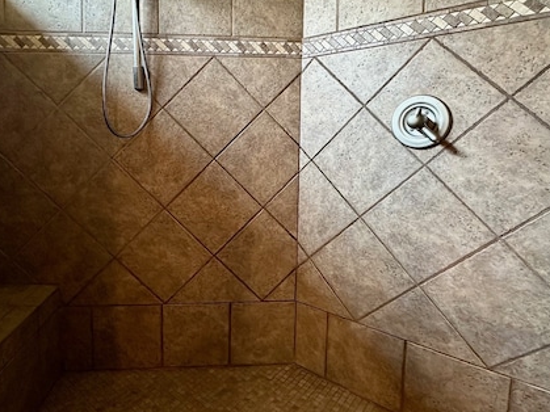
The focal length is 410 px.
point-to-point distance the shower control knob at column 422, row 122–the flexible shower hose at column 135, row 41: 944 mm
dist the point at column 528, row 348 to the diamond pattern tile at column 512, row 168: 485 mm
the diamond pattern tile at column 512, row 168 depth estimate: 1074 mm
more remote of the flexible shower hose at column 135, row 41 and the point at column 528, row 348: the flexible shower hose at column 135, row 41
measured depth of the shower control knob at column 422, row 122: 1158 mm
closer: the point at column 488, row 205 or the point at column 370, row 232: the point at column 488, row 205
